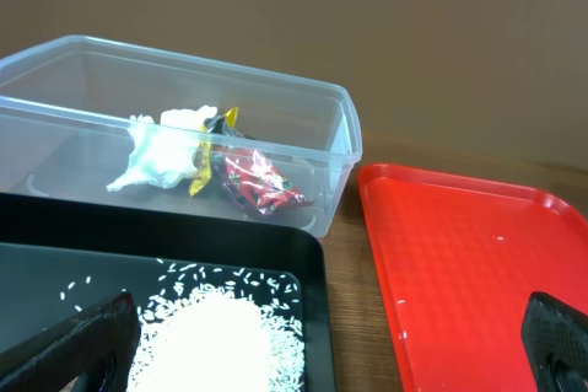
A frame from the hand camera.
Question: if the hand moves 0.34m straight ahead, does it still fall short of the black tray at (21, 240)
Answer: nope

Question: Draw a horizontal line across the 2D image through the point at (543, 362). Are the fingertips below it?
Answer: nope

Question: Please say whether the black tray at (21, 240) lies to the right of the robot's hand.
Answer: nope

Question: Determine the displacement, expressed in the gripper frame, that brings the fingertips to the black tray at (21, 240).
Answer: left by 0.235m, down by 0.104m, forward by 0.171m

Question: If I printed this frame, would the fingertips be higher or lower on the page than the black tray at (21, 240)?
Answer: lower

